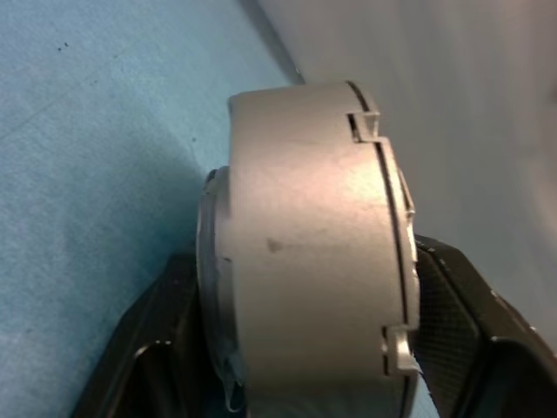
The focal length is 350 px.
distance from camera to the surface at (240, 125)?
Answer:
Around 7.4 centimetres.
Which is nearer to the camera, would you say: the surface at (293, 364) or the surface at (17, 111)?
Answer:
The surface at (293, 364) is nearer the lens.
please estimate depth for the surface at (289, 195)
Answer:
I'd estimate 6.5 centimetres.
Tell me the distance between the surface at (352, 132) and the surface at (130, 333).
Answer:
Around 6.0 centimetres.
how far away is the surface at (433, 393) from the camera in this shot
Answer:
7.4 centimetres or so.
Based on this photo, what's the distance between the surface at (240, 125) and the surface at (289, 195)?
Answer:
2.1 centimetres
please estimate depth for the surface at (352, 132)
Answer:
About 7.2 centimetres from the camera.
